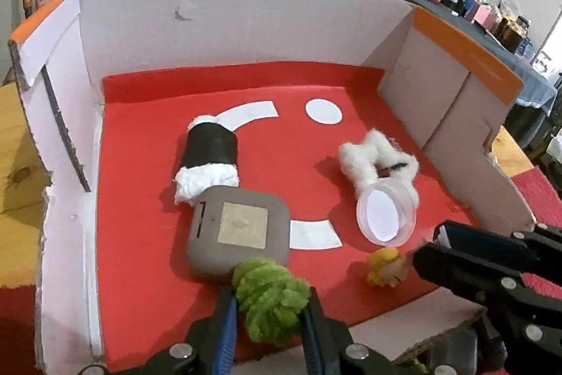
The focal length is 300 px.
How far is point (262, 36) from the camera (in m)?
0.201
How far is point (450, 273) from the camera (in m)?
0.113
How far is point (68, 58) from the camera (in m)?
0.123
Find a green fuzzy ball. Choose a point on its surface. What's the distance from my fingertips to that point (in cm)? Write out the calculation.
Where the fingertips would meet: at (266, 297), depth ~ 13.1 cm
Green fuzzy ball: at (271, 299), depth ~ 10.6 cm
Ahead = object depth - fingertip depth = 10.6 - 13.1 = -2.5 cm
Right of the fingertips ~ 0.2 cm
Down from the fingertips ~ -0.6 cm
Straight-line distance = sqrt(ahead**2 + right**2 + down**2) = sqrt((-2.5)**2 + 0.2**2 + (-0.6)**2) = 2.6 cm
